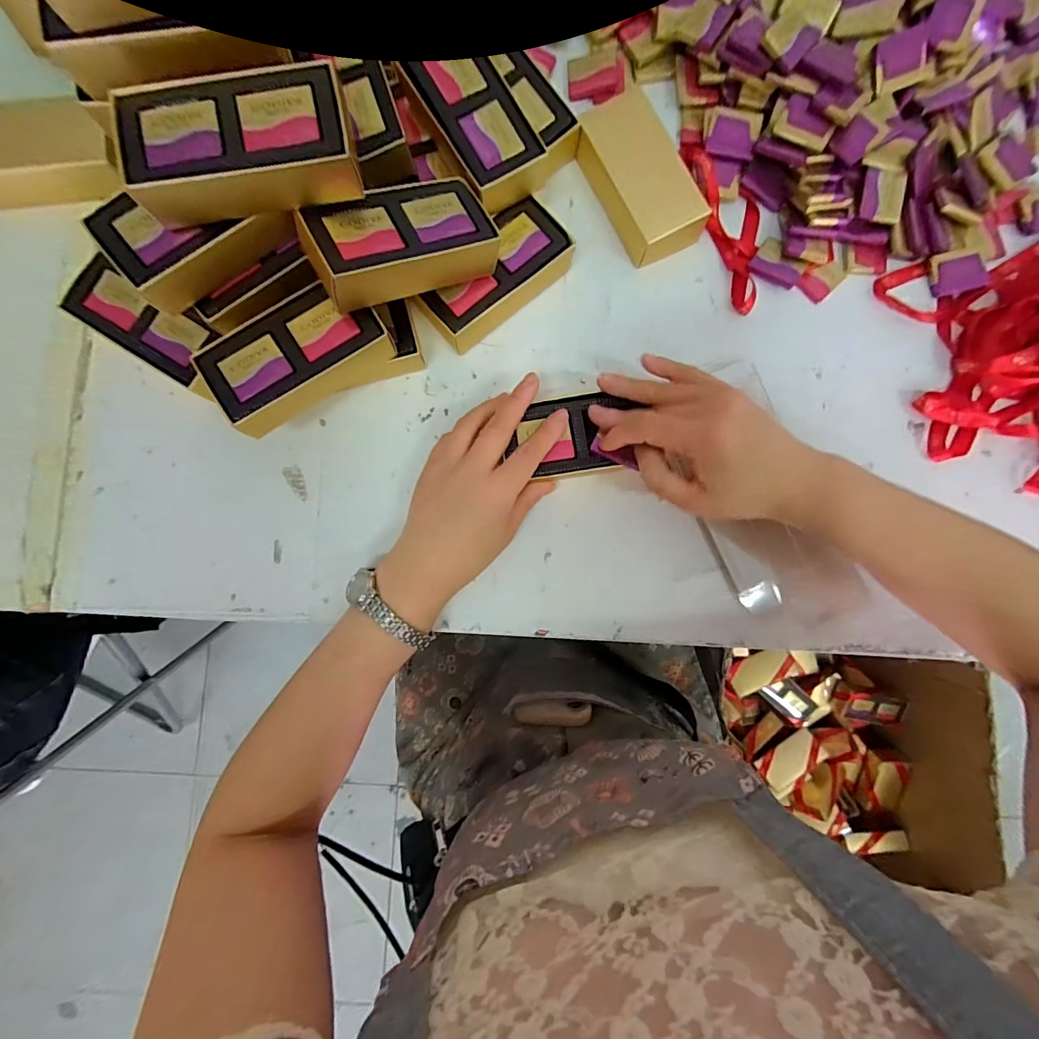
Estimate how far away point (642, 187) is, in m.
0.330
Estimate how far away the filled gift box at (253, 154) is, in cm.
24.5
